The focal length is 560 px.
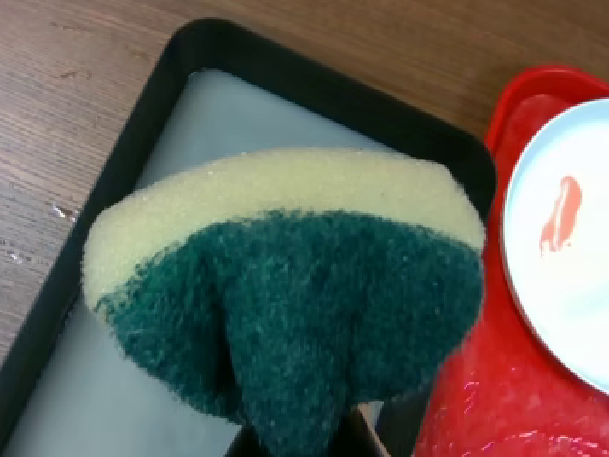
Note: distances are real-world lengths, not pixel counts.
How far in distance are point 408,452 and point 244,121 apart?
19.6 centimetres

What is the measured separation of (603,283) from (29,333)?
1.044 ft

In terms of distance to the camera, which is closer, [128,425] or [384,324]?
[384,324]

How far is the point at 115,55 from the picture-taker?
12.45 inches

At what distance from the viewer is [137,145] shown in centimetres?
28.2

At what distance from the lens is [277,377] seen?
7.4cm

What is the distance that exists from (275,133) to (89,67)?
0.111 meters

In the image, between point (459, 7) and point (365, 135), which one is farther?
point (459, 7)

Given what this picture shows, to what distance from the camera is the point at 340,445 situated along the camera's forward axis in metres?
0.077

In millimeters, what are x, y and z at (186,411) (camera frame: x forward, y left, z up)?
(281, 60, -93)

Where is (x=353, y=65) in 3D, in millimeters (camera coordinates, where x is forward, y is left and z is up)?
(342, -30, 100)

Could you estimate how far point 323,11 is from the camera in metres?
0.346

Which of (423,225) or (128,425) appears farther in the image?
(128,425)

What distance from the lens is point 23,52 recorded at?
0.307 metres

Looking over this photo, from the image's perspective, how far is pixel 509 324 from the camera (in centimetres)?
32.2

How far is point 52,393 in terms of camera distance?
271 mm

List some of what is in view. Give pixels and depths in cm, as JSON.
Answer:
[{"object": "dark tray", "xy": [17, 386], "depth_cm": 25.0}]

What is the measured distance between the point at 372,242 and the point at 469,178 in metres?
0.258
